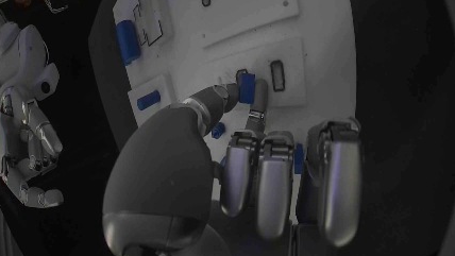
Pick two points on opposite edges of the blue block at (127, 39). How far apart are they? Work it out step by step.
True span ≈ 6.0 cm
Opposite edges: (123, 21), (133, 60)
Span in the image = √((133 − 123)² + (60 − 21)²) = 40 px
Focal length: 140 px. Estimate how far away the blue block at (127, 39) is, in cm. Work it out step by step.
Distance from the camera = focal length × true span ÷ span in the image = 140 × 6.0 ÷ 40 = 21.0 cm
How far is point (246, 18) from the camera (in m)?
0.126
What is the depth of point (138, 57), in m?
0.245
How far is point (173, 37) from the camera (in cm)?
18.7
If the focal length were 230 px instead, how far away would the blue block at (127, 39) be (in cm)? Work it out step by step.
Distance from the camera = focal length × true span ÷ span in the image = 230 × 6.0 ÷ 40 = 34.5 cm
